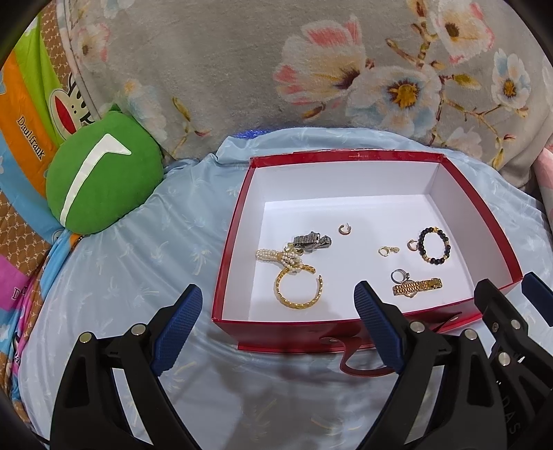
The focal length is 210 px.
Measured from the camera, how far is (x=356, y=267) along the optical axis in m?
0.254

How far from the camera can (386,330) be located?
70 mm

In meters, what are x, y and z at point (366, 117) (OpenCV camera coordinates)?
(0.189, -0.224, 0.377)

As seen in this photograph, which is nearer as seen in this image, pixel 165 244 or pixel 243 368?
pixel 243 368

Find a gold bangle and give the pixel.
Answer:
(299, 290)

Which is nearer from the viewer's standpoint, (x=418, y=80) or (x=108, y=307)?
(x=108, y=307)

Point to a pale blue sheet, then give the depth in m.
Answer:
[138, 277], 0.287 m

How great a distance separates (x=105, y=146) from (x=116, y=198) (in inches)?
5.26

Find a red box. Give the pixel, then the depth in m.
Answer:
[359,157], 0.291 m

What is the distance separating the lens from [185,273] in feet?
0.934

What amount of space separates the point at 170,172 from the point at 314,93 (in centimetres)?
40.0

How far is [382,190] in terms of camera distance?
330mm

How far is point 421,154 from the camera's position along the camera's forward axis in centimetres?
27.0

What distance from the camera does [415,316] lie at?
124 mm

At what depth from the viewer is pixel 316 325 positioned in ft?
0.438

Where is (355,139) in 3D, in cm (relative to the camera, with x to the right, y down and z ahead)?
(15.7, -17.0, 37.9)

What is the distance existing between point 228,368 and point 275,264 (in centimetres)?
14.4

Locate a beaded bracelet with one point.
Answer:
(433,245)

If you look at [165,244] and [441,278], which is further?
[165,244]

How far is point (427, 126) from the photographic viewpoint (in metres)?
0.353

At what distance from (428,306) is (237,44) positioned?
19.69 inches
